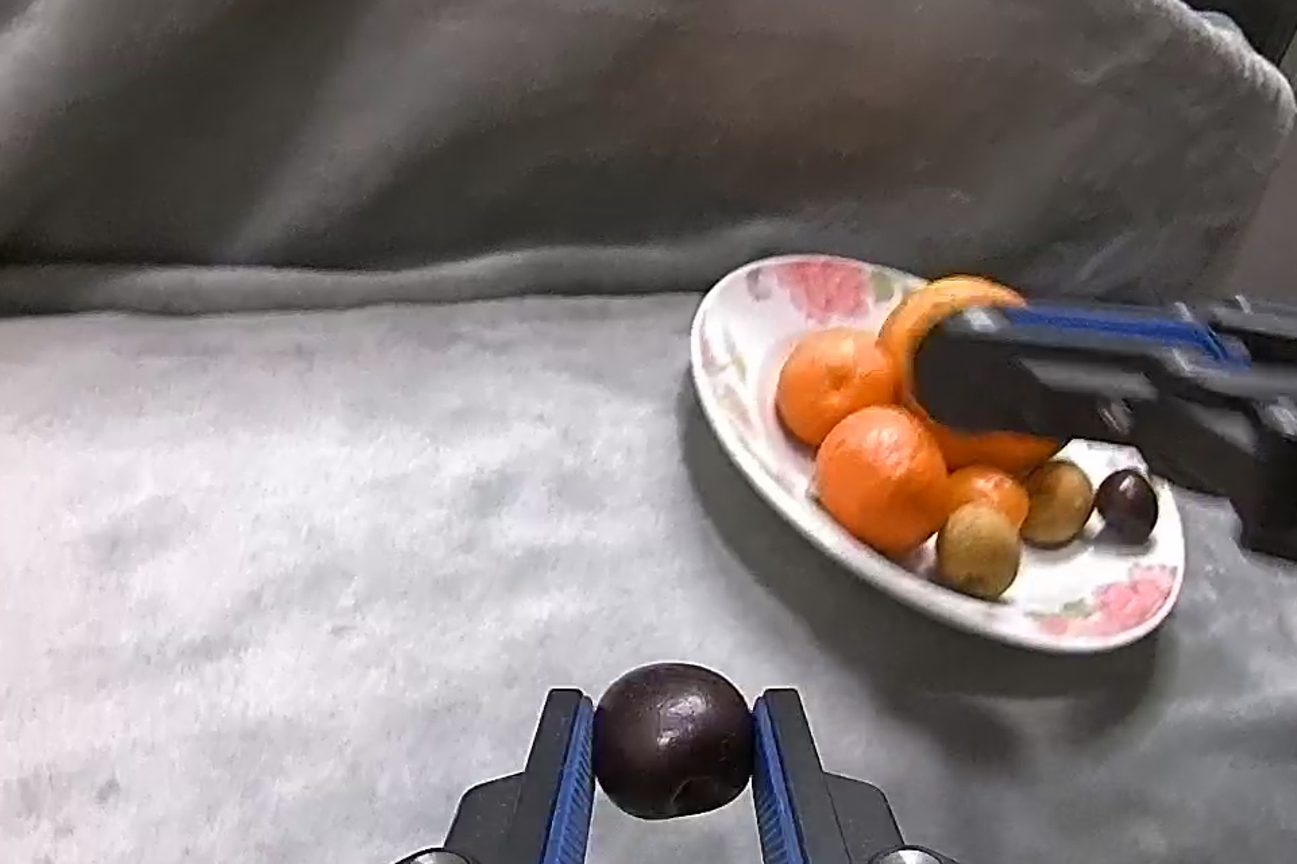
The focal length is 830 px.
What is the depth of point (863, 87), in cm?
27.9
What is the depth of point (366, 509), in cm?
19.9
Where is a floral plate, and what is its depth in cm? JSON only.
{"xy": [1091, 593], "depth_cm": 22.9}
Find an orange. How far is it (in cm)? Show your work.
Position in the image: (880, 471)
Edges: (835, 427), (937, 529)
Size in pixels = √((937 - 835)² + (529 - 427)²) = 144 px
True size ≈ 4.0 cm
Depth = focal length · true size / size in pixels = 830 · 4.0 / 144 = 23.1 cm
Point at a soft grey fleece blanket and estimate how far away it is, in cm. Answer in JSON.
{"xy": [348, 14], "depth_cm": 20.2}
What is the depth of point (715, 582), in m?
0.216
